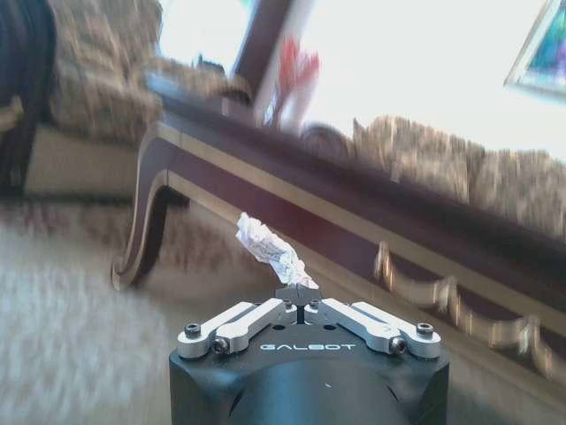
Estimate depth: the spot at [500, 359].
The spot at [500, 359] sits about 45.9 centimetres away.
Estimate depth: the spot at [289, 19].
The spot at [289, 19] sits about 275.6 centimetres away.
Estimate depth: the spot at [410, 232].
The spot at [410, 232] sits about 50.4 centimetres away.
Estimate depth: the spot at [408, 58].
The spot at [408, 58] sits about 232.4 centimetres away.
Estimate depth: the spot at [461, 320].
The spot at [461, 320] sits about 47.8 centimetres away.
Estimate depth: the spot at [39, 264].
The spot at [39, 264] sits about 80.9 centimetres away.
